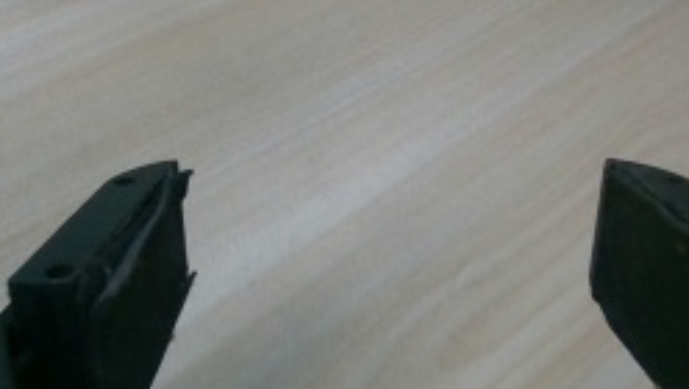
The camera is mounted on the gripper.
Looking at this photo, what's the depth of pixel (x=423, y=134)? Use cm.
17.8 centimeters
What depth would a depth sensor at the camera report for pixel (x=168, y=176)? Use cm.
9.2 centimeters
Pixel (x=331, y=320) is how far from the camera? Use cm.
14.7 centimeters
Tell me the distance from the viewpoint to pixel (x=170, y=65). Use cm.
17.4 centimeters
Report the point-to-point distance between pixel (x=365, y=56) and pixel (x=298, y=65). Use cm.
2.2 centimeters
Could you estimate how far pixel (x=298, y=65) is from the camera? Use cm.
18.2 centimeters
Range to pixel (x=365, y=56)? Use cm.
18.8 centimeters
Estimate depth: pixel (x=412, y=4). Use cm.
20.3 centimeters
